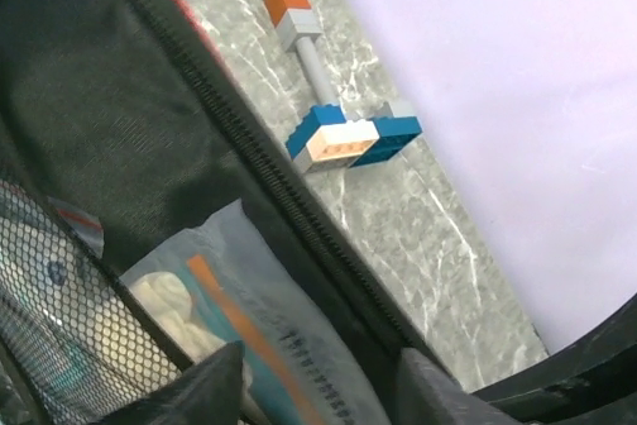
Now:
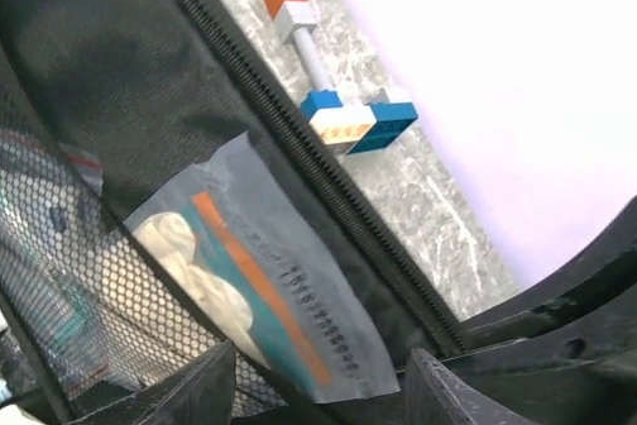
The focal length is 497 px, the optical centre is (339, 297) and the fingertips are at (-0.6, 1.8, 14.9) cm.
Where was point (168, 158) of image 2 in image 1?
[164, 220]
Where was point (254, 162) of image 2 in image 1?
[248, 231]
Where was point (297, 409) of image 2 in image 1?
out of view
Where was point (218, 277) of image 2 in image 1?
[215, 337]
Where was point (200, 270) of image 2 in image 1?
[197, 328]
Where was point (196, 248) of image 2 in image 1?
[193, 308]
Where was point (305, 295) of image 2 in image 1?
[304, 359]
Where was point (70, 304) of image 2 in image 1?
[67, 357]
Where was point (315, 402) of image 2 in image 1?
out of view
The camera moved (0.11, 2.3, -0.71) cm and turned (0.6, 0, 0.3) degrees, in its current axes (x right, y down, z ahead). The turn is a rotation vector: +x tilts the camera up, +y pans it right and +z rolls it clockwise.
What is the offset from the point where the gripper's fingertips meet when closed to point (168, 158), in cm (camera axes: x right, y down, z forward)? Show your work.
Match in image 1: (164, 220)
Lens distortion: small
With the camera's turn undone = (164, 220) rotated by (-0.6, 0, -0.3) degrees = (164, 226)
Disparity in y = 226 - 158 = 68 px
Pixels from centre = 226 - 297 = -71 px
Depth = (focal length × move down - pixels from centre × move ahead) / disparity = (497 × 2.3 - (-71) × (-0.71)) / 68 = (1143.1 - 50.41) / 68 = 1092.69 / 68 = 16.1 cm
Right of the camera = (x - centre x) × depth / focal length = (168 - 339) × 16.1 / 497 = -5.5 cm
Down from the camera = (y - centre y) × depth / focal length = (158 - 297) × 16.1 / 497 = -4.5 cm
From the fingertips = (right, down, depth) - fingertips = (-5.5, -4.5, 16.1) - (-0.6, 1.8, 14.9) = (-4.9, -6.3, 1.2) cm
Would the fingertips close on that exact spot? no
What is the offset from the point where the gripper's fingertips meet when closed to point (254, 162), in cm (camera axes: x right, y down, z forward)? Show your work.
Match in image 1: (248, 231)
Lens distortion: small
With the camera's turn undone = (248, 231) rotated by (-0.6, 0, -0.3) degrees = (248, 237)
Disparity in y = 237 - 162 = 75 px
Pixels from centre = 237 - 297 = -60 px
Depth = (focal length × move down - pixels from centre × move ahead) / disparity = (497 × 2.3 - (-60) × (-0.71)) / 75 = (1143.1 - 42.6) / 75 = 1100.5 / 75 = 14.7 cm
Right of the camera = (x - centre x) × depth / focal length = (254 - 339) × 14.7 / 497 = -2.5 cm
Down from the camera = (y - centre y) × depth / focal length = (162 - 297) × 14.7 / 497 = -4.0 cm
From the fingertips = (right, down, depth) - fingertips = (-2.5, -4.0, 14.7) - (-0.6, 1.8, 14.9) = (-1.9, -5.8, -0.2) cm
Would the fingertips close on that exact spot? no
